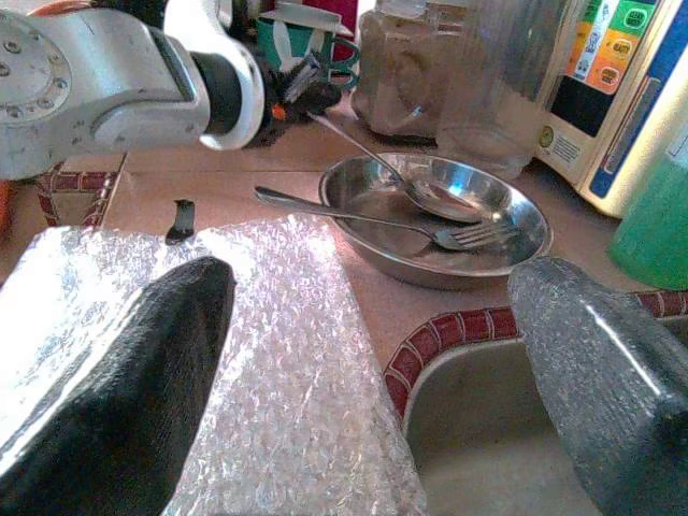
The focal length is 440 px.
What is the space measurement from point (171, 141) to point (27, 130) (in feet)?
0.24

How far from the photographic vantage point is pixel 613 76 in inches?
12.59

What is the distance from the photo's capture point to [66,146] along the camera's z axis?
19.9 cm

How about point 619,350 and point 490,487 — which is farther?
point 490,487

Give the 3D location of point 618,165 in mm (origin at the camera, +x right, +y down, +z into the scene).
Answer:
(210, -65, 320)

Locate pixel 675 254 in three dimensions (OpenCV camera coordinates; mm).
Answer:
(225, 2, 285)

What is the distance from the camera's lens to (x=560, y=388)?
0.08 m

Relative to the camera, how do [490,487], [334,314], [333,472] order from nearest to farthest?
[333,472], [334,314], [490,487]

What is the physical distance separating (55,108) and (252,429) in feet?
0.52

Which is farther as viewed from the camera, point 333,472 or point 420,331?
point 420,331

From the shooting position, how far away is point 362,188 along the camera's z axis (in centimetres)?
33.6

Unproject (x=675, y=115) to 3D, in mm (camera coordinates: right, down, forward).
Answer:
(221, -89, 279)

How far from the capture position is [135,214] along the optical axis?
1.009ft

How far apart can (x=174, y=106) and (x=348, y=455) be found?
189mm

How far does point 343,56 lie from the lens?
1.492 ft

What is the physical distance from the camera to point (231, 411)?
0.17 metres

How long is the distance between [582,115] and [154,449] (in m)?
0.39

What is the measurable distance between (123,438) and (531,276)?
0.08m

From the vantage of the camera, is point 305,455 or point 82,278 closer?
point 305,455

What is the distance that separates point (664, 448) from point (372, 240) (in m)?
0.25

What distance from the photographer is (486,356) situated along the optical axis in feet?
0.86

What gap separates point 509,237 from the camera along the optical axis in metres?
0.30

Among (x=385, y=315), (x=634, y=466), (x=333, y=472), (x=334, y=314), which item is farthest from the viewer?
(x=385, y=315)
